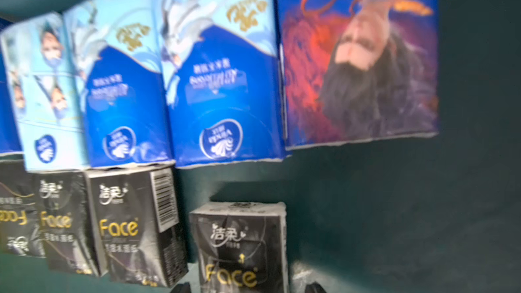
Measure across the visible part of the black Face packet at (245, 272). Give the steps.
Actual size ~ 4.3 cm
Edge pixels: (199, 274), (287, 271)
Apparent size = sqrt((287 - 199)**2 + (274 - 271)**2) = 88 px
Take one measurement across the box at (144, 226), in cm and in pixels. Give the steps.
Actual size ~ 4.6 cm
Edge pixels: (98, 232), (179, 222)
Apparent size = sqrt((179 - 98)**2 + (232 - 222)**2) = 82 px
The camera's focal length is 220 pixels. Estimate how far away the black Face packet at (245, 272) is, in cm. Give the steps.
Depth = focal length * actual size / apparent size = 220 * 4.3 / 88 = 10.8 cm
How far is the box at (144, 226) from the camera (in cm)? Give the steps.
Depth = focal length * actual size / apparent size = 220 * 4.6 / 82 = 12.3 cm
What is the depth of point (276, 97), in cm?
9.0
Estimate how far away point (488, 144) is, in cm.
9.2
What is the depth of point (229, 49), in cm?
8.9
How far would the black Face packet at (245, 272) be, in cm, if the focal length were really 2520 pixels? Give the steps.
Depth = focal length * actual size / apparent size = 2520 * 4.3 / 88 = 123.1 cm
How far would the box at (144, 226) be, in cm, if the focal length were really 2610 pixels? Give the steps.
Depth = focal length * actual size / apparent size = 2610 * 4.6 / 82 = 146.4 cm
